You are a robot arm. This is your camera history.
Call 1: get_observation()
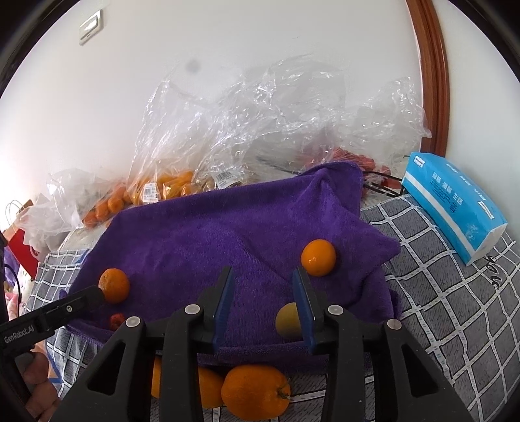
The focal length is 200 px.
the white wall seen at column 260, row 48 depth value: 27.5 cm
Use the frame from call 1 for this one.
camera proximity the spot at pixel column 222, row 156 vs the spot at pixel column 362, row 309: the spot at pixel column 362, row 309
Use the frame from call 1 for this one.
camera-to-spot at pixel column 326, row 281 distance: 16.5 cm
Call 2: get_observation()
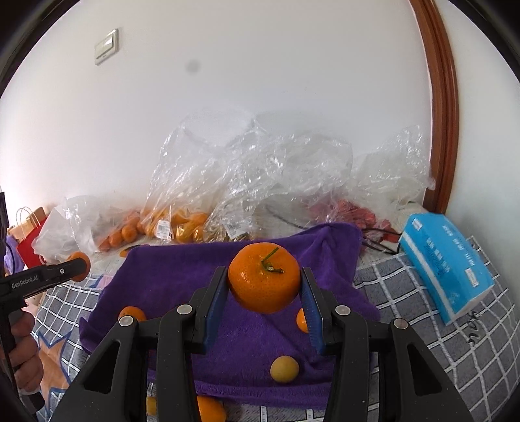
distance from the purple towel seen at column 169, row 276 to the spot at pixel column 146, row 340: 25.0 cm
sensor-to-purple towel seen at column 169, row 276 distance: 28.5 cm
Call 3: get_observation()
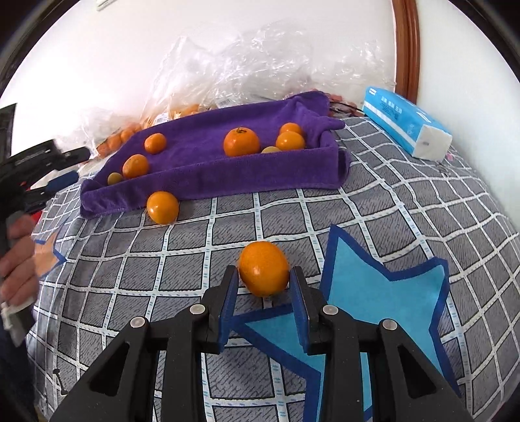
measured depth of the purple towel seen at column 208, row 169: 18.1 cm
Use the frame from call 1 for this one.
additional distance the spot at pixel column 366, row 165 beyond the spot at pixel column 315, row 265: 11.5 cm
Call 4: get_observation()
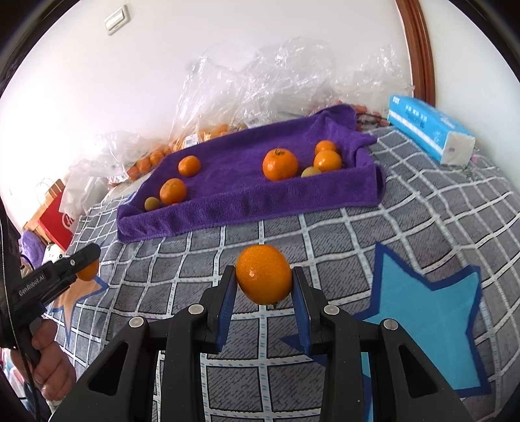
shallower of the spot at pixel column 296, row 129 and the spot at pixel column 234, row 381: the spot at pixel column 234, row 381
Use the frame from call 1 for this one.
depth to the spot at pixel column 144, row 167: 33.3 cm
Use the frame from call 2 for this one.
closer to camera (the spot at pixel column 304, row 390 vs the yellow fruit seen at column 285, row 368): the spot at pixel column 304, row 390
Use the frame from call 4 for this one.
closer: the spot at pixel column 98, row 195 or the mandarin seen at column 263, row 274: the mandarin seen at column 263, row 274
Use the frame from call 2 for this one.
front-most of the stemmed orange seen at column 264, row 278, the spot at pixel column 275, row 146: the stemmed orange seen at column 264, row 278
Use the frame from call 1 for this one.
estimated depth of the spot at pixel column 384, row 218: 21.3 cm
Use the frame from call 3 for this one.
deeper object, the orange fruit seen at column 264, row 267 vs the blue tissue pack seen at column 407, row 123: the blue tissue pack
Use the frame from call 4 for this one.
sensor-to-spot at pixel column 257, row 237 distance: 19.8 cm
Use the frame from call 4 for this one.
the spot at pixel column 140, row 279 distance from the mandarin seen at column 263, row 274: 17.1 cm
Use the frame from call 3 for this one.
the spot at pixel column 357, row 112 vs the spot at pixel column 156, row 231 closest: the spot at pixel column 156, row 231
